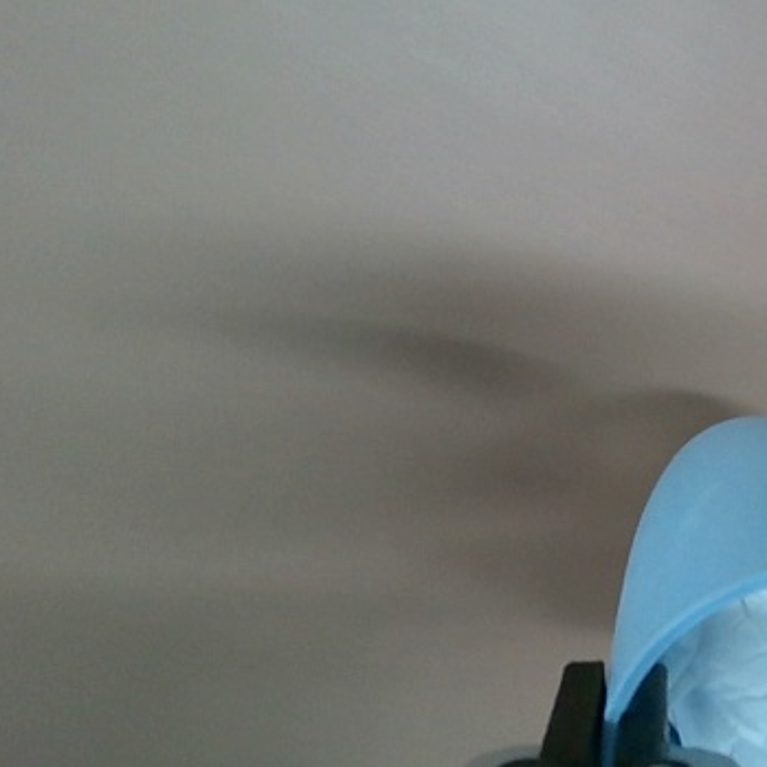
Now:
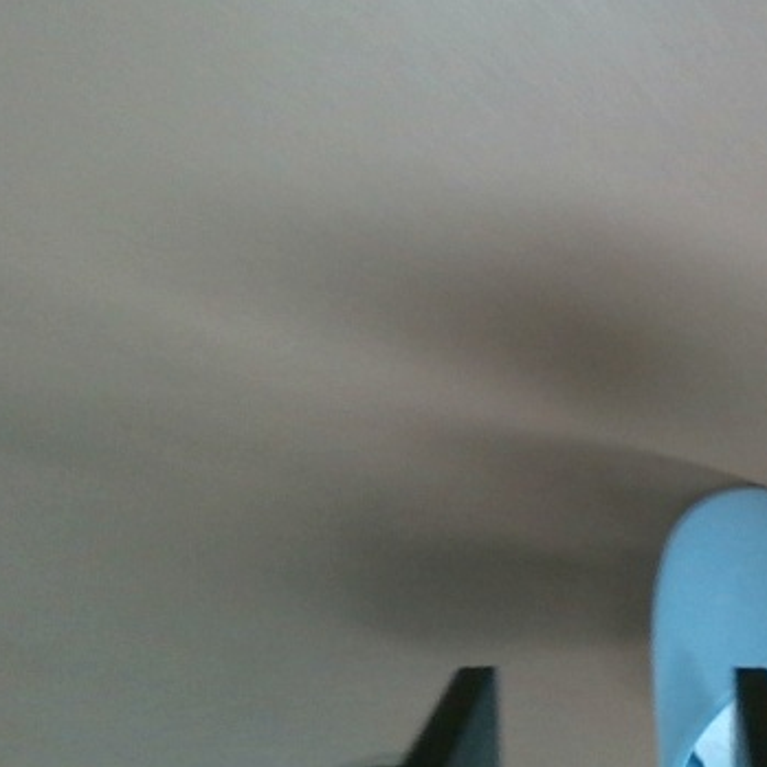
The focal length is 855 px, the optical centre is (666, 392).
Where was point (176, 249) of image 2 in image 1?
[626, 431]
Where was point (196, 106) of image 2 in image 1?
[648, 320]
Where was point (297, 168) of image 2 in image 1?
[722, 357]
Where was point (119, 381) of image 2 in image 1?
[576, 540]
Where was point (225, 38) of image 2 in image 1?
[672, 267]
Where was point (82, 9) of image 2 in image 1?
[568, 260]
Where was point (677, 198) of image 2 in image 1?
out of view
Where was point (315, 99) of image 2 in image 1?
[737, 304]
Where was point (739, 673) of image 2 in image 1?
on the gripper
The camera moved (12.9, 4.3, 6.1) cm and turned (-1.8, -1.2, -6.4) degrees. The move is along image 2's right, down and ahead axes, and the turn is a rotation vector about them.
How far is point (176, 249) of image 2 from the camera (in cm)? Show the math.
Match in image 1: (626, 431)
Lens distortion: small
Without the rotation = (626, 431) rotated by (1.8, 1.2, 6.4) degrees = (641, 400)
Disparity in x = 641 − 176 = 465 px
Pixels from centre = 641 − 666 = -25 px
Depth = (focal length × move right − pixels from centre × move ahead) / disparity = (855 × 12.9 − (-25) × 6.1) / 465 = (11029.5 − (-152.5)) / 465 = 11182 / 465 = 24.0 cm
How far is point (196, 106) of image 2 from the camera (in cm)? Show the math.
Match in image 1: (648, 320)
Lens distortion: small
Without the rotation = (648, 320) rotated by (1.8, 1.2, 6.4) degrees = (676, 292)
Disparity in x = 676 − 196 = 480 px
Pixels from centre = 676 − 666 = 10 px
Depth = (focal length × move right − pixels from centre × move ahead) / disparity = (855 × 12.9 − 10 × 6.1) / 480 = (11029.5 − 61) / 480 = 10968.5 / 480 = 22.9 cm
